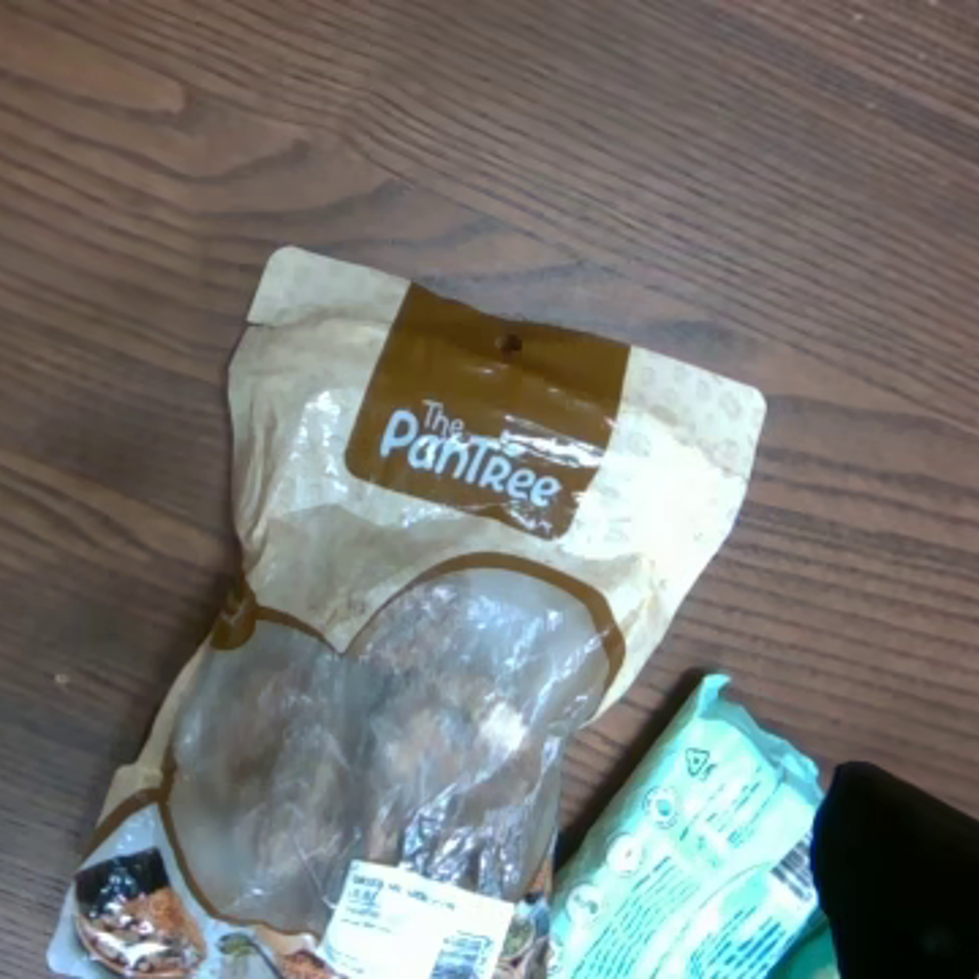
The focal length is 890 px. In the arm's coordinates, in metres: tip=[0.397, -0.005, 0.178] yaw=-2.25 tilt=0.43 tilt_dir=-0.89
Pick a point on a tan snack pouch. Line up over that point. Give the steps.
Tan snack pouch: at (436, 678)
Spot straight below the gripper: (317, 595)
Offset right in the picture ≈ 0.034 m
Offset up in the picture ≈ -0.024 m
Picture right, in the arm's axes = (cos(yaw), sin(yaw)) = (cos(-2.25), sin(-2.25)) = (-0.628, -0.778)
Picture up, in the arm's axes = (-sin(yaw), cos(yaw)) = (0.778, -0.628)
Move = offset right · picture right + offset up · picture up = 0.034 · (-0.628, -0.778) + (-0.024) · (0.778, -0.628) = (-0.040, -0.011) m
Target = tip + move = (0.397, -0.005) + (-0.040, -0.011) = (0.357, -0.016) m
Length of the move = √((-0.040)² + (-0.011)²) = 0.041 m
Lined up before moving (within 0.02 m)? 0.041 ≥ 0.02, so no
